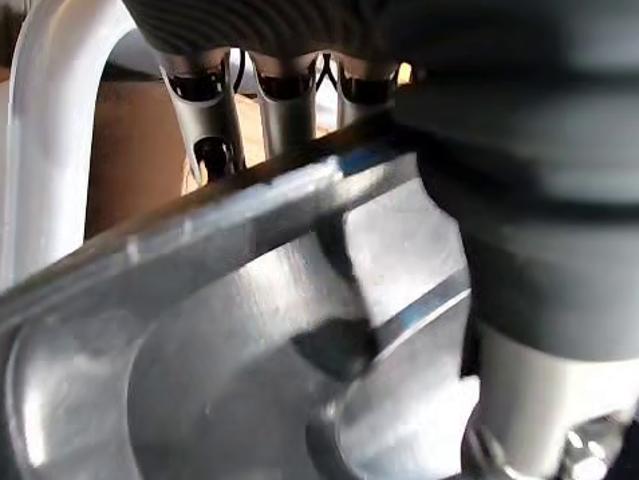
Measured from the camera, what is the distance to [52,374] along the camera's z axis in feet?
0.284

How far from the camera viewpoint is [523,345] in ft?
0.220

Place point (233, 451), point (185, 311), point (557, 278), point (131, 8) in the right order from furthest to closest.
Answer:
point (233, 451)
point (185, 311)
point (131, 8)
point (557, 278)

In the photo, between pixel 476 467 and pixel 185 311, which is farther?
pixel 185 311

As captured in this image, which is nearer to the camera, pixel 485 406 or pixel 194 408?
pixel 485 406

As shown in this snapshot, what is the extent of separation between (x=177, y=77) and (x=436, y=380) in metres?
0.128

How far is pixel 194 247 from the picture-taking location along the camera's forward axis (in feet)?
0.226

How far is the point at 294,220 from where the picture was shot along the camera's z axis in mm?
78

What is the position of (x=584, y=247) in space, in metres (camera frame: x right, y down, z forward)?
(0.036, 0.001, 0.055)

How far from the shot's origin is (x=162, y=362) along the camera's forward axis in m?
0.119

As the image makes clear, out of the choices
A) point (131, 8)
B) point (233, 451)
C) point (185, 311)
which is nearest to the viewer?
point (131, 8)

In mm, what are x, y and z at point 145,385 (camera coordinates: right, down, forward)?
(-51, 43, 118)

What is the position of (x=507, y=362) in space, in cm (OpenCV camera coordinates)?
(3.3, 2.1, 7.0)

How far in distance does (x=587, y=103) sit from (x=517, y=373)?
1.74 inches

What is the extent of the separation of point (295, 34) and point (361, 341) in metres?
0.100

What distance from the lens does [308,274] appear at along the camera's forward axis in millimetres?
118

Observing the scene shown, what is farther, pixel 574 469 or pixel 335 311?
pixel 335 311

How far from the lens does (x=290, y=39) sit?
3.15 inches

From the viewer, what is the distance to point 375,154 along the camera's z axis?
2.87 inches

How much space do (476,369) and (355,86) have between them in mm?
73

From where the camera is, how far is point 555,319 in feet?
0.205

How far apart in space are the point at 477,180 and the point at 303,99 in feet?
0.238
